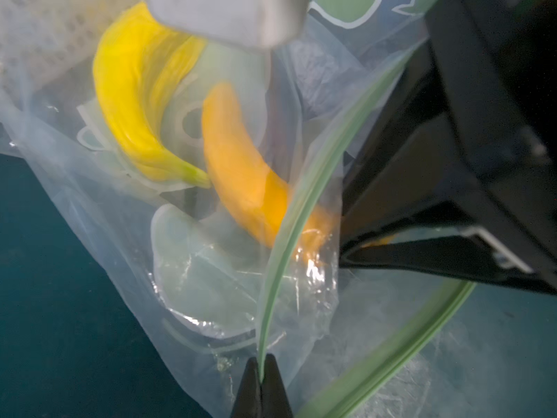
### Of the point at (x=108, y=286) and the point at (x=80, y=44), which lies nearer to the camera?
the point at (x=108, y=286)

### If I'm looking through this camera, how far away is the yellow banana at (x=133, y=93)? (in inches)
around 6.0 inches

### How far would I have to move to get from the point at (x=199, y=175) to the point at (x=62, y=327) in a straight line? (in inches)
around 5.0 inches

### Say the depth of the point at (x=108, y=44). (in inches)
around 6.0 inches

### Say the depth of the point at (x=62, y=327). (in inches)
around 5.4 inches

